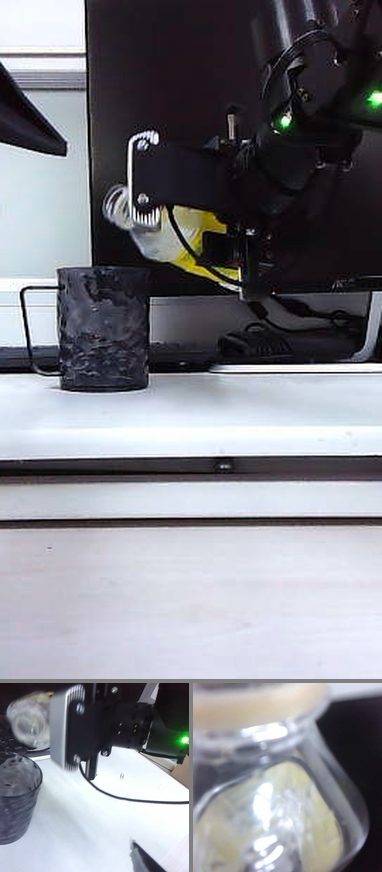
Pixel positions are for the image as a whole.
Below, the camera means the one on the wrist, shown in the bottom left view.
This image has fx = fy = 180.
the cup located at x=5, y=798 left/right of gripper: left
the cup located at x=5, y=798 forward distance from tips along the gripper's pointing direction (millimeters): 81
